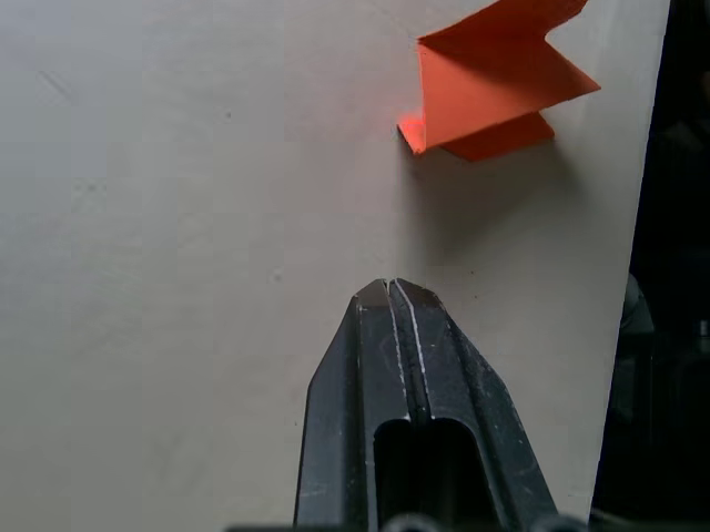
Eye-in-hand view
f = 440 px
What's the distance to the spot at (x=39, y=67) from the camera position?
About 10.0 cm.

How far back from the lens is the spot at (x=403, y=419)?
About 5.9 cm.

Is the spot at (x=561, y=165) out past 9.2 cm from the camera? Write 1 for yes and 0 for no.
1

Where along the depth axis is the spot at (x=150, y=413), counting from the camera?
About 9.5 cm.

